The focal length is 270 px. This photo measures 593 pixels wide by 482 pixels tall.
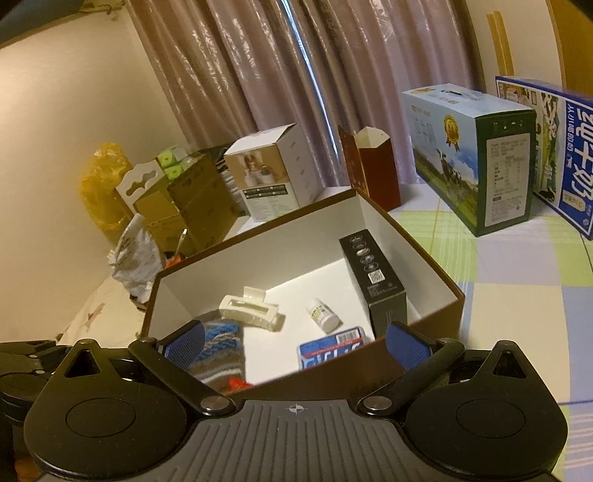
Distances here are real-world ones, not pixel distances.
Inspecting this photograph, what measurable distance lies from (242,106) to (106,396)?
63.84 inches

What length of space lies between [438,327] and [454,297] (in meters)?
0.031

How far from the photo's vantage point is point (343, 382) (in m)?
0.226

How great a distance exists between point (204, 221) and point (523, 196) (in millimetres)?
1213

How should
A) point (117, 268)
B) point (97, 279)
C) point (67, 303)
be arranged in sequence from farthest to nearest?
point (97, 279) → point (67, 303) → point (117, 268)

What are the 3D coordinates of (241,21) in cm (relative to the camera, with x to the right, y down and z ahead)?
(-28.3, -121.0, 102.6)

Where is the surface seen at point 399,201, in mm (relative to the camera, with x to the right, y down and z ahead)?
(203, -107, 513)

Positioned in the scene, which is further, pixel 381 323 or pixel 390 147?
pixel 390 147

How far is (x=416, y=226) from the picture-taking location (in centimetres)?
46.2

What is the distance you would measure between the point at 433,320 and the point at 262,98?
4.898ft

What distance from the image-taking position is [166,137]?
168.4cm

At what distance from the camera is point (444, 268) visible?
37.0 centimetres

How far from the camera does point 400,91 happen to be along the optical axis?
1.046 metres

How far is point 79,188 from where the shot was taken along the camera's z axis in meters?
1.191

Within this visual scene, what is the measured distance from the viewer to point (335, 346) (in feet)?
1.007

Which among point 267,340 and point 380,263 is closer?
point 380,263

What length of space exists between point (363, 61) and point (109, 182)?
55.26 inches

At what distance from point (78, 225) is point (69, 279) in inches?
12.44

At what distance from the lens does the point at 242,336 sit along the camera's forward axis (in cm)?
40.3

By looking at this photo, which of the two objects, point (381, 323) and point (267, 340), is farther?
point (267, 340)

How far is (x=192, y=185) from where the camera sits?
117.9 cm

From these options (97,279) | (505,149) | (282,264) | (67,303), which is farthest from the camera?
(97,279)

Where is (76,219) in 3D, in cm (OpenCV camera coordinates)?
(-125.7, -21.3, 120.6)
